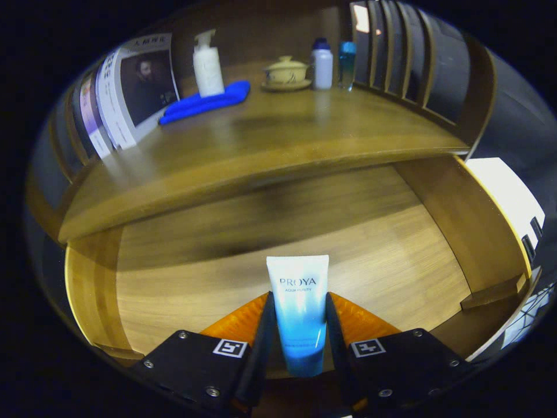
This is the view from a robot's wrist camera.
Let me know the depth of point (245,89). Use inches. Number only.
10
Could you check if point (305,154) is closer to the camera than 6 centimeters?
No
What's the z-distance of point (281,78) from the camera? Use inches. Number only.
9
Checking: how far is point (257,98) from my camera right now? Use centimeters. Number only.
25
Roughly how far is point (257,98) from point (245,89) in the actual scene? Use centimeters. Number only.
5
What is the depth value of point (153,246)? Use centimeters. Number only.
23
